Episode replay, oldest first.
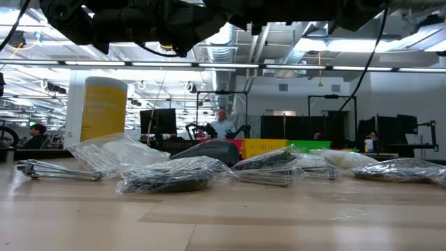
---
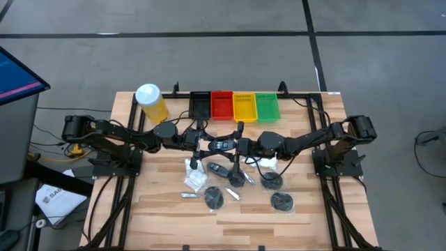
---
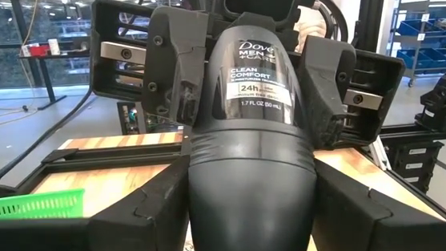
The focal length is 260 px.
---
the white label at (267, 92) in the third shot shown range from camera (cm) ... 9.2
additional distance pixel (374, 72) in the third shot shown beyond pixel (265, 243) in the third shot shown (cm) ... 8.9
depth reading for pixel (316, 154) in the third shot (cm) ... 61.8
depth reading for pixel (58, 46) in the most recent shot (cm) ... 376.4
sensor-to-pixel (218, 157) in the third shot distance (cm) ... 8.3
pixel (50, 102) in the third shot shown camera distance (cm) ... 408.1
